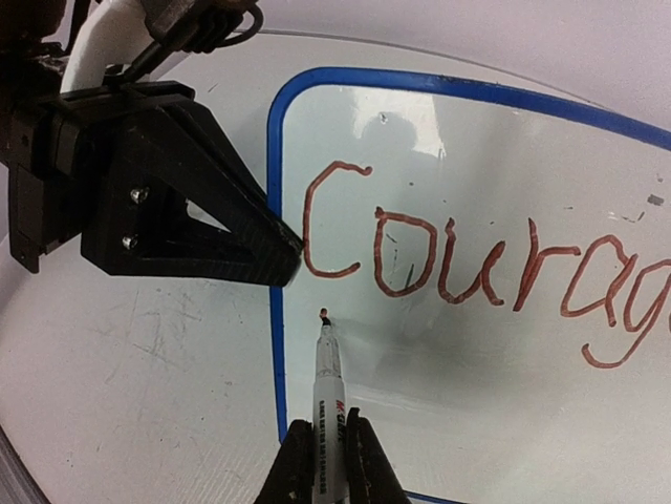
the marker at (x=327, y=366) distance from viewpoint (centimeters) = 11.5
the dark red words at (x=448, y=267) distance from viewpoint (centimeters) = 11.4
the board at (x=472, y=158) distance from viewpoint (centimeters) = 9.8
